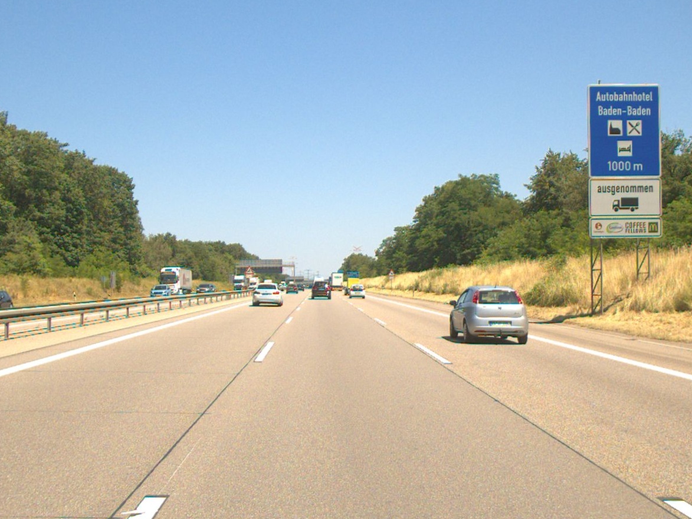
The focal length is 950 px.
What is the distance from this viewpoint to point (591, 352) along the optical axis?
71.0ft

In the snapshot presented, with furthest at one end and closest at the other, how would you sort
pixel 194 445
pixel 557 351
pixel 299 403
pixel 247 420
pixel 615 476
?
pixel 557 351
pixel 299 403
pixel 247 420
pixel 194 445
pixel 615 476

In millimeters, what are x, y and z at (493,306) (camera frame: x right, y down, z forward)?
(3649, 1119, 23590)

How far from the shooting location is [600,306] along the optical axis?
134 ft

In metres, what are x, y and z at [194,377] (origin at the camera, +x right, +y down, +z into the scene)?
(-2.43, 1.80, 15.21)

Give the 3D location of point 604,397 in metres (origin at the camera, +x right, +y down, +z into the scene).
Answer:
(3.57, 1.82, 13.15)

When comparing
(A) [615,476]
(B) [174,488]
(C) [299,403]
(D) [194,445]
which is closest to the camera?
(B) [174,488]

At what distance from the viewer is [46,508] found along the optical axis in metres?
6.47

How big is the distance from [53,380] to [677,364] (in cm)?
1172

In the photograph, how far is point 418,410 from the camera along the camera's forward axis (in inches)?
456

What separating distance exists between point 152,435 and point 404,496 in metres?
3.57

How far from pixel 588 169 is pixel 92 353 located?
24541mm

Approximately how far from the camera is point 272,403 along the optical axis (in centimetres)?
1218

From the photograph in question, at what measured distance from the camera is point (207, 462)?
819 centimetres

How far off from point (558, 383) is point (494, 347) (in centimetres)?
805

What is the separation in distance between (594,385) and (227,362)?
7.08 m

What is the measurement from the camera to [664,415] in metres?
11.2

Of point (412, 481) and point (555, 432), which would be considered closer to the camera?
point (412, 481)

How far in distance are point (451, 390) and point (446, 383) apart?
928 millimetres

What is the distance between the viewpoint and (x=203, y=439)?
921cm

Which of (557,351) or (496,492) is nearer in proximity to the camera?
(496,492)

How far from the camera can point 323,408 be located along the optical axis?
1175cm
